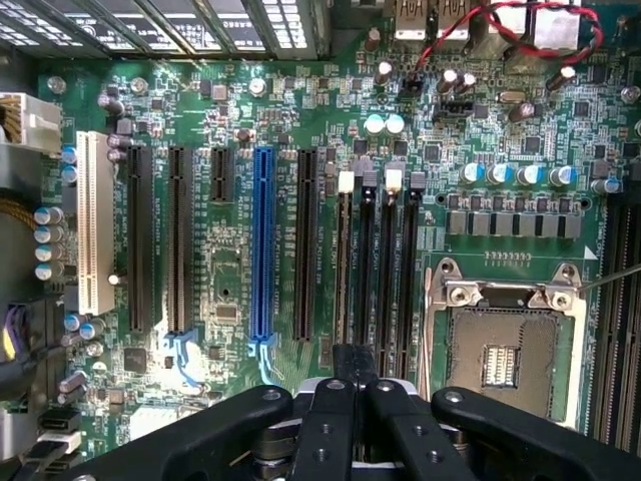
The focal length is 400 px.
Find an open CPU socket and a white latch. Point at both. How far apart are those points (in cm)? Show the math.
Open CPU socket: pixel (506, 351), depth ≈ 18.8 cm
White latch: pixel (347, 182), depth ≈ 17.1 cm
Offset in the image plane ≈ 11.0 cm
Depth offset = 18.8 − 17.1 = 1.7 cm
Distance = √(offset in the image plane² + depth offset²) = √(11.0² + 1.7²) = 11.1 cm
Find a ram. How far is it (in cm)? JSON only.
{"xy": [345, 264], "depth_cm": 18.6}
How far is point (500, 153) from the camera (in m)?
0.182
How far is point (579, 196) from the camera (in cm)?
18.2
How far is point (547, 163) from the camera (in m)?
0.181
